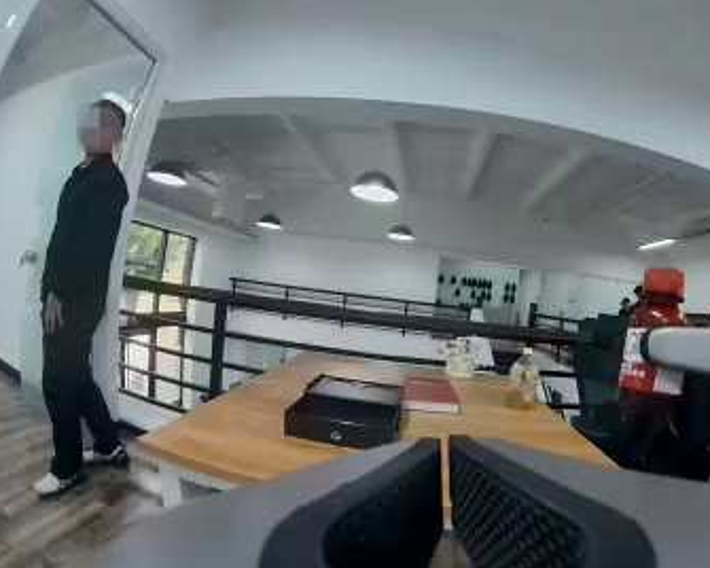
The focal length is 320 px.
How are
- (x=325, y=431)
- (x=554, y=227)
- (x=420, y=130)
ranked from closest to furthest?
(x=325, y=431) → (x=420, y=130) → (x=554, y=227)

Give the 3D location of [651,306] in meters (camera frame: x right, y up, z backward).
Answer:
(0.198, -0.018, -0.157)

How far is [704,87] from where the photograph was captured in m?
1.166

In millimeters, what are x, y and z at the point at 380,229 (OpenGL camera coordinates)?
(581, 1288, -7554)

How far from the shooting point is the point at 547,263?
6.584 m

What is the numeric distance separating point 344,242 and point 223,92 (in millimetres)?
6146

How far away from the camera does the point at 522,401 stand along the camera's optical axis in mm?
914

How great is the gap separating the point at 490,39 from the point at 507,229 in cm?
606.4

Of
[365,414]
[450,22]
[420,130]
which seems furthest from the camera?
[420,130]

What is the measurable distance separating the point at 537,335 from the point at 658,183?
183.88 inches

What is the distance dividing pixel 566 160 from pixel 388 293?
4.965 meters

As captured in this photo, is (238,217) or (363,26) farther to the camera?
(238,217)

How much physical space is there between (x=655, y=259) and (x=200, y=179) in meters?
9.683

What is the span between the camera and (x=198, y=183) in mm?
5196

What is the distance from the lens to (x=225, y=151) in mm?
5804

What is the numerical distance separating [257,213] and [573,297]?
25.714 ft

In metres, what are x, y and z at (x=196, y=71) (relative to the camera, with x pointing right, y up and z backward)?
(-1.196, 1.465, -1.997)

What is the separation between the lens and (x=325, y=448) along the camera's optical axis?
0.648 m

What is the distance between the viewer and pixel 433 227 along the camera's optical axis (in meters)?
7.324

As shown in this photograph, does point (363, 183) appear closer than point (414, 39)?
No

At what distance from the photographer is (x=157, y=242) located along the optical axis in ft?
22.759

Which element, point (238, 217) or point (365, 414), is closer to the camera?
point (365, 414)

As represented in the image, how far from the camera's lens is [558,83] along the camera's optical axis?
4.693 ft
